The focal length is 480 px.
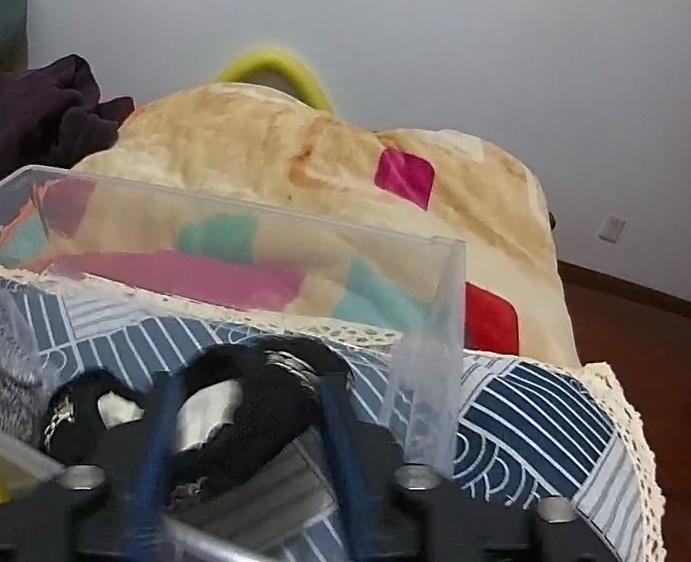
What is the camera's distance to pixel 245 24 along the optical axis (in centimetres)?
125.8

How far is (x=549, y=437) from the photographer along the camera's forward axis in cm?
20.7

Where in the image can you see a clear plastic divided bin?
(443, 255)

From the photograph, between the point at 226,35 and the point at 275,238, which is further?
the point at 226,35

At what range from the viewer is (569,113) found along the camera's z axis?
1.351 m

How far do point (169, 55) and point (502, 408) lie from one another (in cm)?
148.1

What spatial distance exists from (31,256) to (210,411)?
0.724 ft

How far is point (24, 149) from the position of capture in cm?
52.3

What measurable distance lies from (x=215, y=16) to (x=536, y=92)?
3.313ft

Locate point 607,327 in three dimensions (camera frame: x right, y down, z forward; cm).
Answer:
(97.8, 16.9, 156.3)

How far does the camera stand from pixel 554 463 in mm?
195

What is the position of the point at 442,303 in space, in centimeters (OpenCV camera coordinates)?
(4.2, 1.0, 20.4)

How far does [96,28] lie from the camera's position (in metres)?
1.247

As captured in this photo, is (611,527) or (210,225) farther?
(210,225)

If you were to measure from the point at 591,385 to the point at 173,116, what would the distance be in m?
0.660

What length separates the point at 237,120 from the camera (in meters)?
0.658

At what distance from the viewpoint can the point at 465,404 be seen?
0.227 m

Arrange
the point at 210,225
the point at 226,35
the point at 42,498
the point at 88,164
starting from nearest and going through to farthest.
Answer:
the point at 42,498, the point at 210,225, the point at 88,164, the point at 226,35

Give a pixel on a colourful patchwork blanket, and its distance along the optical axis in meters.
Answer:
[335,194], 0.589 meters
